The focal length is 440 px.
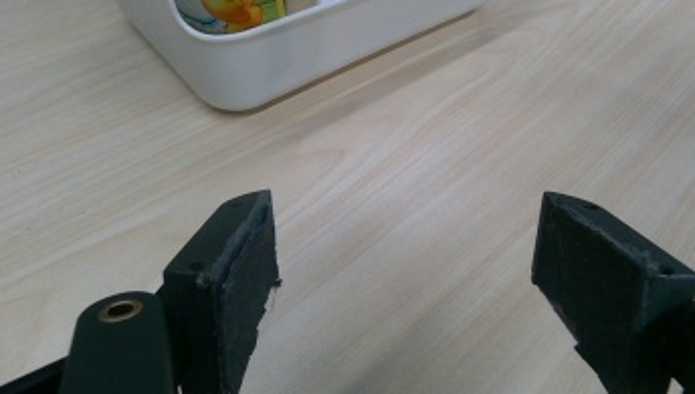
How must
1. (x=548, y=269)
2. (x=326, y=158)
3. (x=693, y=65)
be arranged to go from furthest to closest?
1. (x=693, y=65)
2. (x=326, y=158)
3. (x=548, y=269)

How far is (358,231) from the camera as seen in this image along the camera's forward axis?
0.624 feet

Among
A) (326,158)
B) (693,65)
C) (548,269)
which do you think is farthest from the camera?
(693,65)

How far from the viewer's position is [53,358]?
0.504ft

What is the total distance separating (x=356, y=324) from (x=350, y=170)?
0.247 feet

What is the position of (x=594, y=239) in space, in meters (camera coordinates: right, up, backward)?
(0.046, -0.008, -0.080)

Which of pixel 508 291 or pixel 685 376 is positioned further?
pixel 508 291

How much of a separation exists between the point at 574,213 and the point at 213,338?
72 millimetres

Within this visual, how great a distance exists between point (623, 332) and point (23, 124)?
0.843 ft

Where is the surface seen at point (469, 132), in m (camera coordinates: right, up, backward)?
(0.065, 0.034, -0.230)

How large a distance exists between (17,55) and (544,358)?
0.30 metres

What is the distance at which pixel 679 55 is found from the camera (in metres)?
0.29

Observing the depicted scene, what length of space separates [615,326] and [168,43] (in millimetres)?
213

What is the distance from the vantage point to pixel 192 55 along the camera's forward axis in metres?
0.19

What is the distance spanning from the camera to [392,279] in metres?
0.18

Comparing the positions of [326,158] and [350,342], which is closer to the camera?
[350,342]

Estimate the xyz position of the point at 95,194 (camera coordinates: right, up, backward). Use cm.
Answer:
(-10.9, 0.1, -19.5)

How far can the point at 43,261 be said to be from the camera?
0.17 meters

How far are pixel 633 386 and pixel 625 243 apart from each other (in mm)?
24

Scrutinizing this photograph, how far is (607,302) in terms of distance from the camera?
0.250 feet

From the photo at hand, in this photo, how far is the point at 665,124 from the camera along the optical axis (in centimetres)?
24.3

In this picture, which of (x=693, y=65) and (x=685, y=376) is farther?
(x=693, y=65)

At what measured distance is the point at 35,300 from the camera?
0.543 feet
